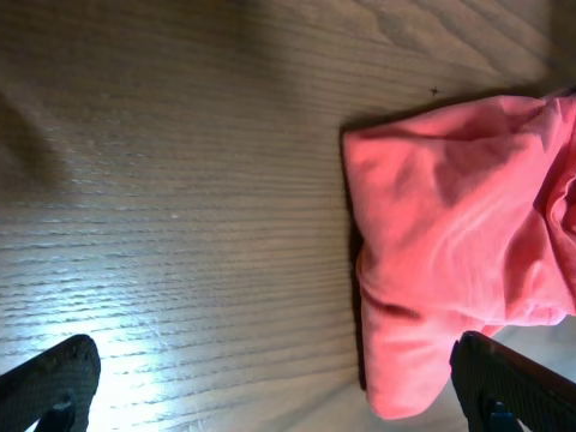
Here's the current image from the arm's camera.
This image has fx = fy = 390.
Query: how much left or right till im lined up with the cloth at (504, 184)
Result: Right by 0.120m
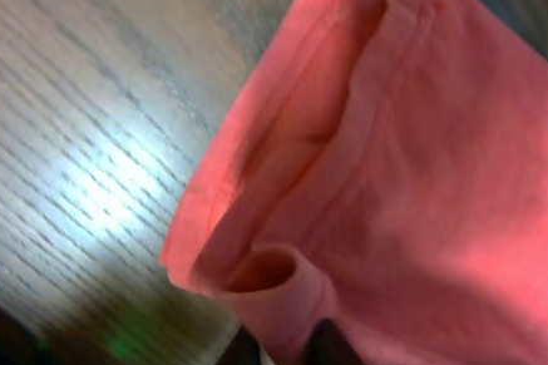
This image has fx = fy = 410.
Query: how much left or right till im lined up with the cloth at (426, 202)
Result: Right by 0.057m
